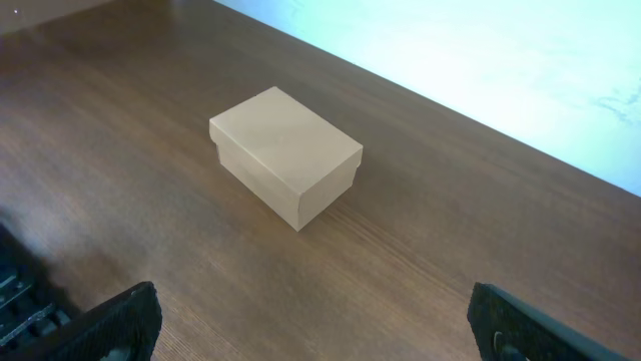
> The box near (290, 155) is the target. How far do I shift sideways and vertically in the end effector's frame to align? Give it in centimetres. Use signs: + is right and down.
(-4.1, 9.1)
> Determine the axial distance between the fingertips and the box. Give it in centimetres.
36.5
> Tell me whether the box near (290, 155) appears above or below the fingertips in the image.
above
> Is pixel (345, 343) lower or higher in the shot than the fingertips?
lower
